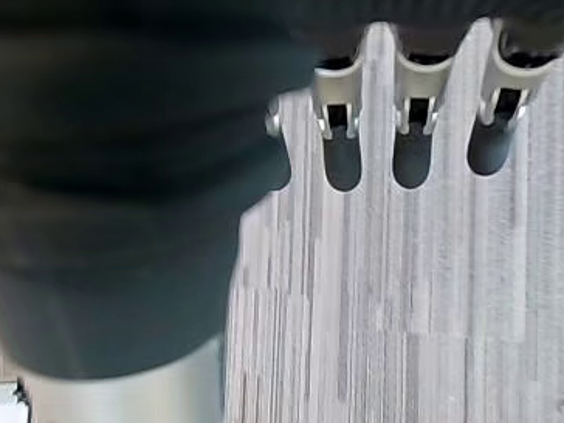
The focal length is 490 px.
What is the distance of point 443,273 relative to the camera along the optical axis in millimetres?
794

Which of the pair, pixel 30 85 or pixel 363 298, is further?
pixel 363 298

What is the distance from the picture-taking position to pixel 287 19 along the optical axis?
0.199 feet

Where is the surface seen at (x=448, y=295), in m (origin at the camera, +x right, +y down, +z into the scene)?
(0.277, 0.138, 0.780)

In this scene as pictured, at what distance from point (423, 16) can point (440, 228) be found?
77.9 cm

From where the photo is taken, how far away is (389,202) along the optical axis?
3.006 feet

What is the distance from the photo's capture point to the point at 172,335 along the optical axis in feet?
0.197

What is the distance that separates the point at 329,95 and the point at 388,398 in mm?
813

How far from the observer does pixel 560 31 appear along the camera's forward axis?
95 mm

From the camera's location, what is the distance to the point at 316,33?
0.075m

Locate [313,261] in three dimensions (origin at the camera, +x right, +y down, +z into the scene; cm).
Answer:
(7.2, 11.1, 106.9)

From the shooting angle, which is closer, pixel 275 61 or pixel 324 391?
pixel 275 61

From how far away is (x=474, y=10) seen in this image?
78 millimetres

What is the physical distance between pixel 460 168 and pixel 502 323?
0.859 ft

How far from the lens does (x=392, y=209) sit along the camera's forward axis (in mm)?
906

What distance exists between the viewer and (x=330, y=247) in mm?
1027

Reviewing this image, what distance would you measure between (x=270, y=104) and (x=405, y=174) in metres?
0.134

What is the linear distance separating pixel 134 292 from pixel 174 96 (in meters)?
0.021

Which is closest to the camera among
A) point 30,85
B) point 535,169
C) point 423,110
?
point 30,85

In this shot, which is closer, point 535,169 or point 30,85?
point 30,85

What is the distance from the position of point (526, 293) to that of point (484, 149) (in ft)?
1.915

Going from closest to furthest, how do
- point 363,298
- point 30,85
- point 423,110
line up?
point 30,85, point 423,110, point 363,298

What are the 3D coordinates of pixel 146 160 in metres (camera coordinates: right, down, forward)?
(-0.014, -0.005, 0.052)
